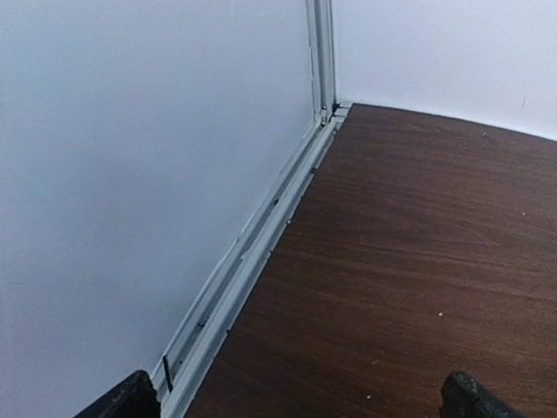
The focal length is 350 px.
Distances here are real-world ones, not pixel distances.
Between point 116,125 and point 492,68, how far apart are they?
0.480 metres

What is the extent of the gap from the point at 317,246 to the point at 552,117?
42.6 centimetres

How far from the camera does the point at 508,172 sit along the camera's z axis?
0.350 meters

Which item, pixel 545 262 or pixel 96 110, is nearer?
pixel 96 110

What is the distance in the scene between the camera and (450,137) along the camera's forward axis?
1.358 ft

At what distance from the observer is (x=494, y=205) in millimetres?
313

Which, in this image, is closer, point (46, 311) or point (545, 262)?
point (46, 311)

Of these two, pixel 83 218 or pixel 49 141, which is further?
pixel 83 218

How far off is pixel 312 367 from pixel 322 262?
0.311ft

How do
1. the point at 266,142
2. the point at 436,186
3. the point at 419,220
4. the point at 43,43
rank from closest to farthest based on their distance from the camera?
the point at 43,43, the point at 419,220, the point at 436,186, the point at 266,142

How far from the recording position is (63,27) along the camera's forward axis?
0.144 metres

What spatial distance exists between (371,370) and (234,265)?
16.4cm

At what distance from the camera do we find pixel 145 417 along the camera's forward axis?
0.084 metres

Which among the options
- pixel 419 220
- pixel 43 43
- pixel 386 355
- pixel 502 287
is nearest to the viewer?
pixel 43 43

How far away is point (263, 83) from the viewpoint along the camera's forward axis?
0.367 m

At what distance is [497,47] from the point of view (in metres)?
0.382

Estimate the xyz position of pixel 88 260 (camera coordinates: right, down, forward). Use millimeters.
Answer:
(-118, 31, 191)

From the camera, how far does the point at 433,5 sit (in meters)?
0.388

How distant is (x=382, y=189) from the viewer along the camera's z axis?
0.352m

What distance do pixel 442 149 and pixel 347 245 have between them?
0.656 feet

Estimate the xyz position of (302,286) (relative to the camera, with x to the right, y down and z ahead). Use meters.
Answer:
(0.019, 0.063, 0.276)

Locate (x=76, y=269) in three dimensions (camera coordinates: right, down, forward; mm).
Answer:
(-122, 35, 184)
